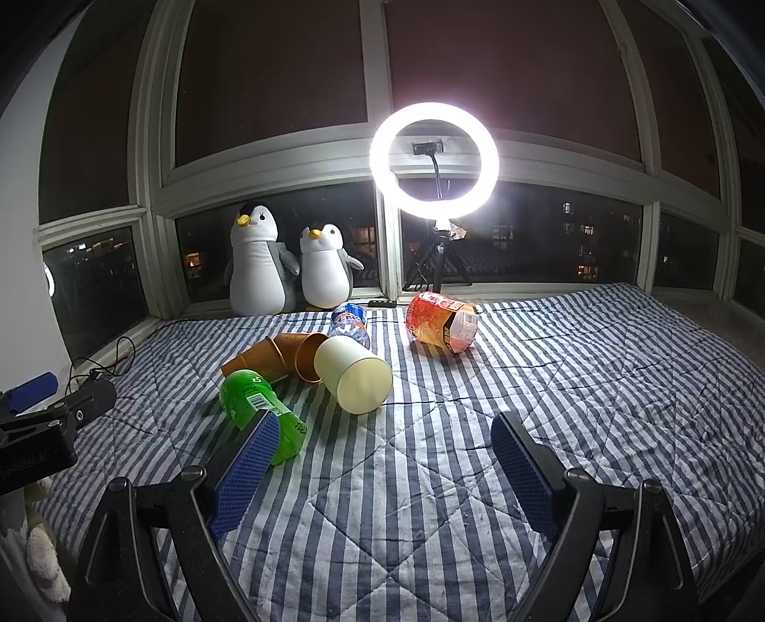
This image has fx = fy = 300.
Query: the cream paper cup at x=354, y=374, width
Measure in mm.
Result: Around 68 millimetres across.
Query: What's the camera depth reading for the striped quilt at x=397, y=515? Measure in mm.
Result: Close to 216 millimetres.
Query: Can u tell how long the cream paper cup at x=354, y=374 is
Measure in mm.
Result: Roughly 111 millimetres at its longest.
